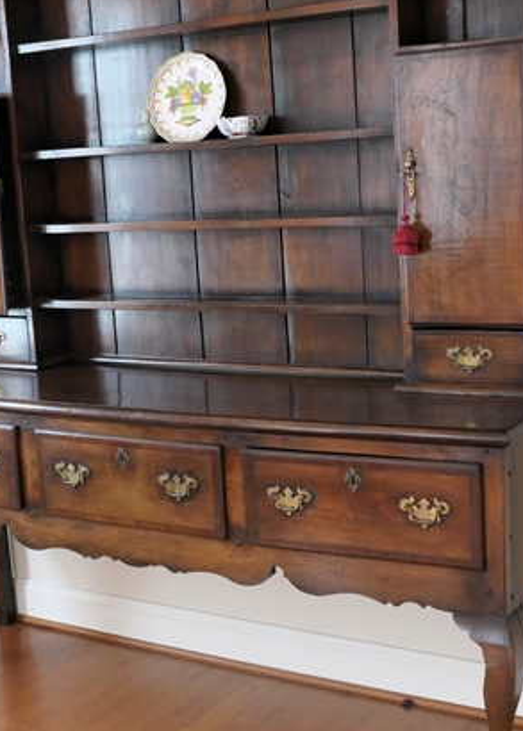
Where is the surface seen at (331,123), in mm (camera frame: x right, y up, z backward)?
(166, 575, -2805)

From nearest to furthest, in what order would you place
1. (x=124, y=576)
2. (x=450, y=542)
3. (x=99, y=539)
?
(x=450, y=542) < (x=99, y=539) < (x=124, y=576)

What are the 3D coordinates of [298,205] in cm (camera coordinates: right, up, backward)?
(9, 39, -289)

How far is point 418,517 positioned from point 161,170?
1224mm

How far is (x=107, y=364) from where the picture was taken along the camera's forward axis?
319 cm

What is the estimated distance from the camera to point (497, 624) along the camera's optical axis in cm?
231

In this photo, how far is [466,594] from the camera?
233 centimetres

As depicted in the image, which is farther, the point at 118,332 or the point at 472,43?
the point at 118,332

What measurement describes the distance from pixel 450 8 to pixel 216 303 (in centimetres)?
90

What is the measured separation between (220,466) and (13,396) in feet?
2.04

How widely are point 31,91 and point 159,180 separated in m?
0.44

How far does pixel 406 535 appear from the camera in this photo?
236 centimetres

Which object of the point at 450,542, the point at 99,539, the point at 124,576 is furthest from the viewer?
the point at 124,576

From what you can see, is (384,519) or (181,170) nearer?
(384,519)

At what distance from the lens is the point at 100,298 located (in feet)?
10.4

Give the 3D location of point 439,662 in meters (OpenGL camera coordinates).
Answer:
(0.43, -0.72, -2.92)

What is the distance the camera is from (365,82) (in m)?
2.74

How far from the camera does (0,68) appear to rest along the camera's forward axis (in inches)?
128

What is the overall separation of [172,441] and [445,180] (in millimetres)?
810

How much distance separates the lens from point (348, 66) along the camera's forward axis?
275 centimetres

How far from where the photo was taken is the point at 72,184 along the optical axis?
10.5ft

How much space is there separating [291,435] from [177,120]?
37.6 inches
